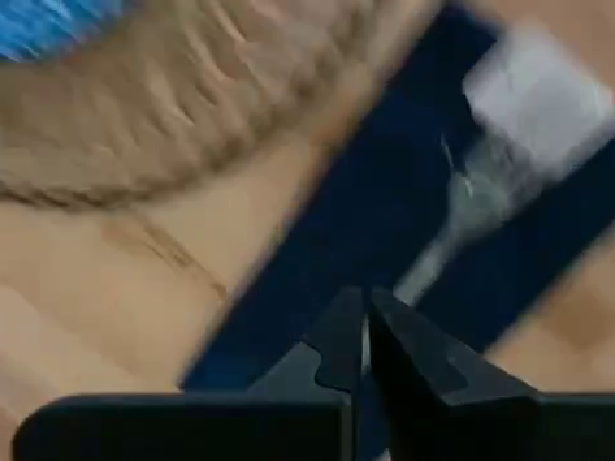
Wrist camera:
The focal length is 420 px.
Input: If the image were flipped left-to-right, on which side of the white tag seen at <542, 104> would the wicker be, right or left?
Output: right
Input: Which way should the wrist shift in the image, right or left, to go from hovering above the wicker to hovering above the white tag seen at <542, 104>?
Output: right
